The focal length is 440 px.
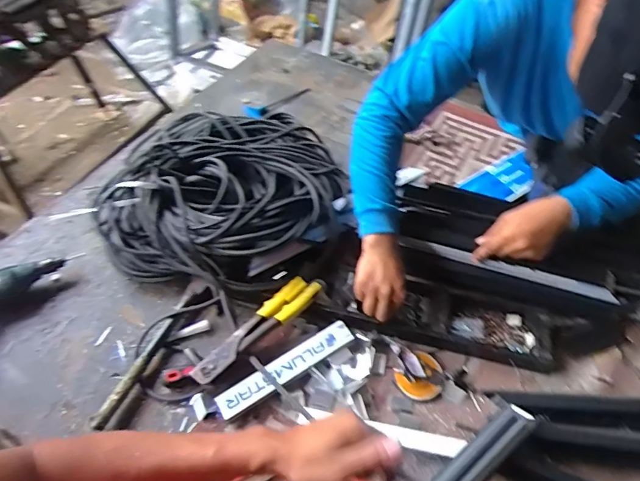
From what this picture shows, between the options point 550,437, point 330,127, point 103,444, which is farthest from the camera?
point 330,127

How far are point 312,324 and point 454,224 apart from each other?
34.8 centimetres

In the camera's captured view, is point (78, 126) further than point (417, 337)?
Yes

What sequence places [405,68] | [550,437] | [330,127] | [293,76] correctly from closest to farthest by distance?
[550,437]
[405,68]
[330,127]
[293,76]

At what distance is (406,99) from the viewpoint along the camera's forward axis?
29.38 inches

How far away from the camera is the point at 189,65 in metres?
2.008

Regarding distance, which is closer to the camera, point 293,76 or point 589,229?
point 589,229

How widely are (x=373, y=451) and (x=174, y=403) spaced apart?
1.288 ft

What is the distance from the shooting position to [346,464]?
40.9cm

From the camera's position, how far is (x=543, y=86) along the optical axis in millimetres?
751

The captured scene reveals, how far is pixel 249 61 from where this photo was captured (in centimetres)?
123.4

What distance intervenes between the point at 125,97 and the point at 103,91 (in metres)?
0.119

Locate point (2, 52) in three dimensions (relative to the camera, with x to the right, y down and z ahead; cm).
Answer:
(-96.3, -57.0, 132.5)

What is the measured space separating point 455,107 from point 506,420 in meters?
0.875

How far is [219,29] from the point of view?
2.163 metres

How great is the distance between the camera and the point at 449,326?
30.11 inches

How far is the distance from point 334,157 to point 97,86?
155.0 centimetres

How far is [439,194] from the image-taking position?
92.0 cm

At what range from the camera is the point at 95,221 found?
855 millimetres

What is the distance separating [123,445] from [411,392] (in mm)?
450

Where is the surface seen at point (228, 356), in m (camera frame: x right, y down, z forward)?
(-0.144, 0.181, 0.685)

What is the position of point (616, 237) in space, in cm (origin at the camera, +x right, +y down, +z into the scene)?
(49.9, -0.5, 73.5)

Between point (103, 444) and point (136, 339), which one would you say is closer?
point (103, 444)
